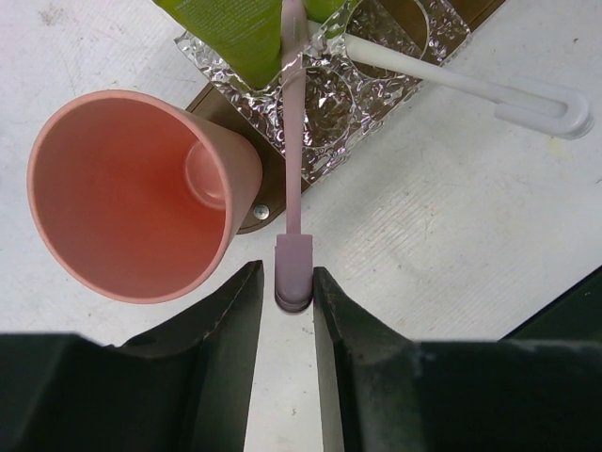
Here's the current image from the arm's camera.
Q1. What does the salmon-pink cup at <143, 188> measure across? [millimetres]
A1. 87 mm

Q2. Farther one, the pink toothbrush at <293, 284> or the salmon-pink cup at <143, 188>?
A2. the salmon-pink cup

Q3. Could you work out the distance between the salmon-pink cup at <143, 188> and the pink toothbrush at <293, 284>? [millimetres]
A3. 135 mm

